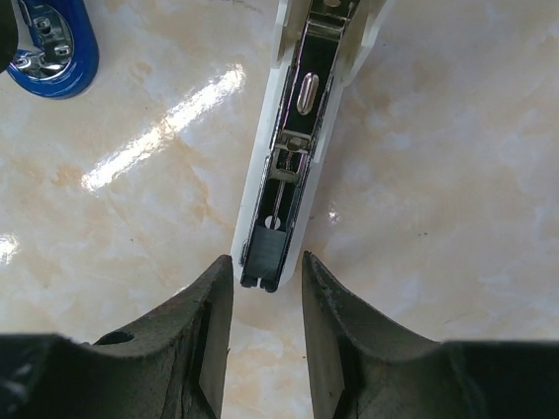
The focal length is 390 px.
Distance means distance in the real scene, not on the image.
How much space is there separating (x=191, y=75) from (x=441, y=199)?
0.398 ft

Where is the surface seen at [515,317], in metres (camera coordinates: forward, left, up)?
(0.190, -0.117, -0.053)

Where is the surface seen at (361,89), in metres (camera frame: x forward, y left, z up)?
(0.161, -0.034, 0.050)

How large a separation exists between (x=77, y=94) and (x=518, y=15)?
0.18 m

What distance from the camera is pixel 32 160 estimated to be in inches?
6.68

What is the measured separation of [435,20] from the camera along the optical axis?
0.15 metres

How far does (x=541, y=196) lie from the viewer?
17.3 centimetres

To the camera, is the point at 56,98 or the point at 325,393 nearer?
the point at 325,393

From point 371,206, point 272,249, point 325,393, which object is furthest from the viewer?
point 371,206

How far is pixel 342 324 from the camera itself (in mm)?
82

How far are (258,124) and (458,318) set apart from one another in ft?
0.44

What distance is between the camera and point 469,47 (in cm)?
15.7

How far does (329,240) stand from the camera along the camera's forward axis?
0.18 m

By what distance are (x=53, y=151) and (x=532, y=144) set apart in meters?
0.21

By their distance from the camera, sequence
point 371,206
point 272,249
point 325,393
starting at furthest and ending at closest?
1. point 371,206
2. point 272,249
3. point 325,393

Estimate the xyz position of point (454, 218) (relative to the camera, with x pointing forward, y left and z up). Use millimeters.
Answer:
(176, -80, -4)

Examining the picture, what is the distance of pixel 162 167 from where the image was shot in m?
0.17

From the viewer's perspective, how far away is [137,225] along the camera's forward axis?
0.583 feet

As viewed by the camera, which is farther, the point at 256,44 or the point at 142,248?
the point at 142,248

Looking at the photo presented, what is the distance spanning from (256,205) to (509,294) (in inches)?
5.23

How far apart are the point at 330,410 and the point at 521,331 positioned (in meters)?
0.16

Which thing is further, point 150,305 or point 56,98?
point 150,305

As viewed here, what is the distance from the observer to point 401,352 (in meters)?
0.06
